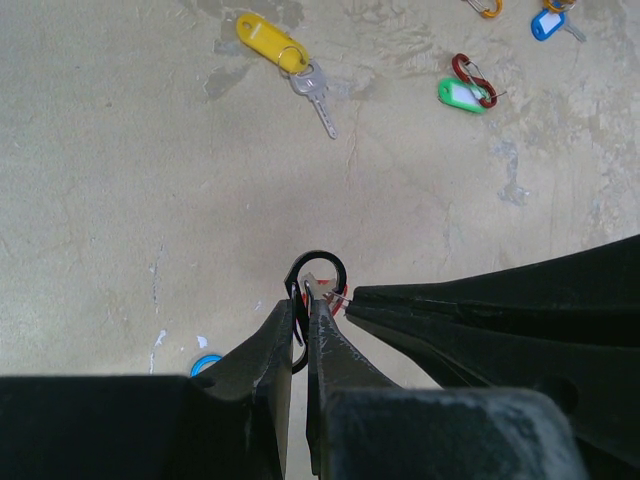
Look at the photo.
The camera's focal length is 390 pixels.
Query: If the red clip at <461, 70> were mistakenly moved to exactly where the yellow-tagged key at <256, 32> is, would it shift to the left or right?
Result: left
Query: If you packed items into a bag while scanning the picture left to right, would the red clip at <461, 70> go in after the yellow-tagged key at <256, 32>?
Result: yes
